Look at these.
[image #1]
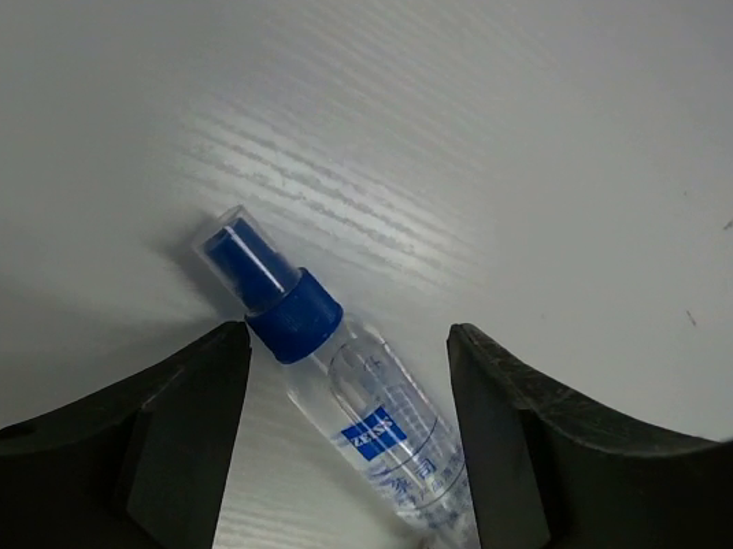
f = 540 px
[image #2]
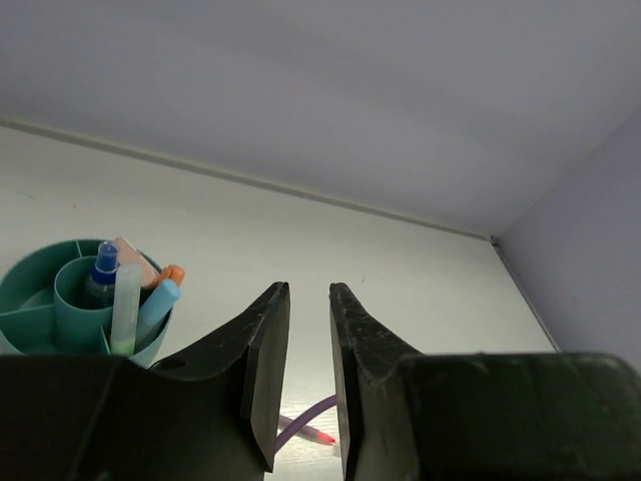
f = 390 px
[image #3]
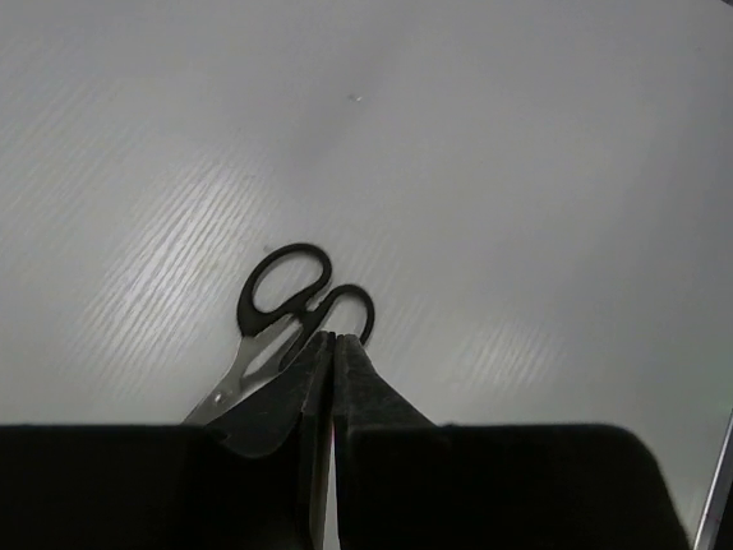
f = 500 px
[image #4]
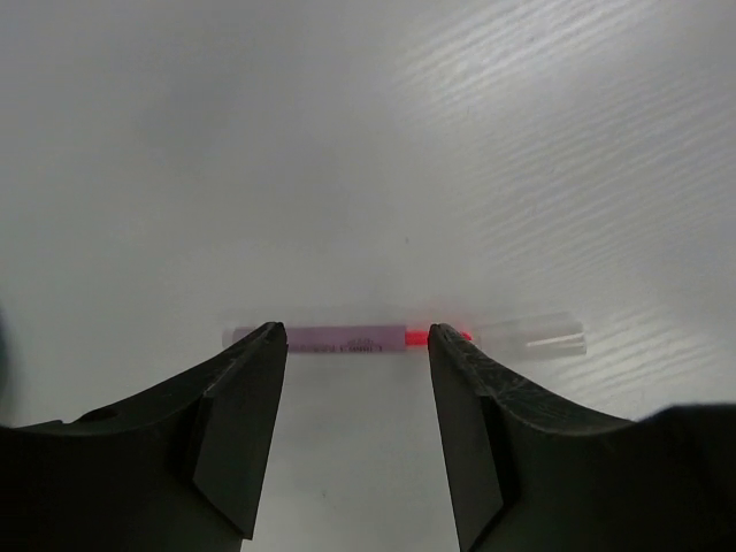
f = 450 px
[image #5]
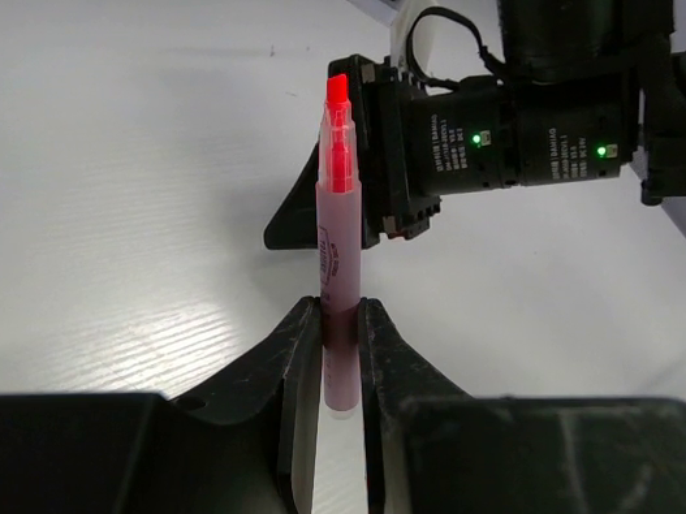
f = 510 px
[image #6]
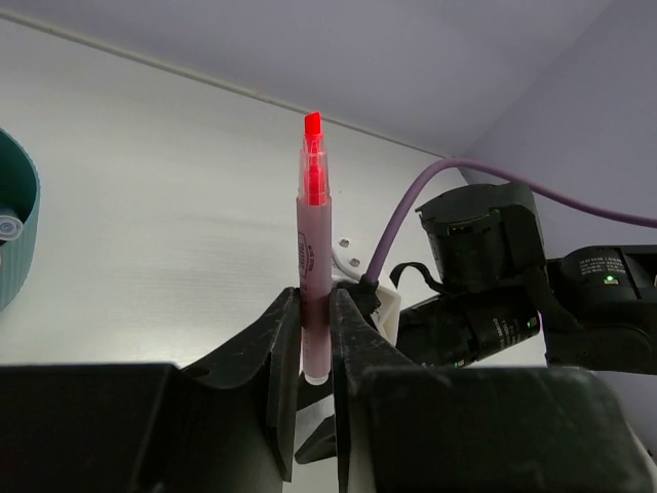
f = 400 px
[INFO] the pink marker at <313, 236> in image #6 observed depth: 12 cm
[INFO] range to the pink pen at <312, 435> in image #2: 47 cm
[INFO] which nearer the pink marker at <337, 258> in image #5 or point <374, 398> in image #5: Point <374, 398> in image #5
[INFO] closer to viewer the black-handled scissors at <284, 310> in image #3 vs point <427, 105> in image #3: The black-handled scissors at <284, 310> in image #3
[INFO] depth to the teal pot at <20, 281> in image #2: 37 cm
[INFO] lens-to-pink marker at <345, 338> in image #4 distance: 19 cm
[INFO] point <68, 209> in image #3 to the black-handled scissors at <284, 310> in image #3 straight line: 10 cm
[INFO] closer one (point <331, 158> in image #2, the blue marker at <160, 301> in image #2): The blue marker at <160, 301> in image #2
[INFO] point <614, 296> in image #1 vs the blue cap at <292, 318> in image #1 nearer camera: The blue cap at <292, 318> in image #1
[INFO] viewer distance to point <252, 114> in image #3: 23 cm
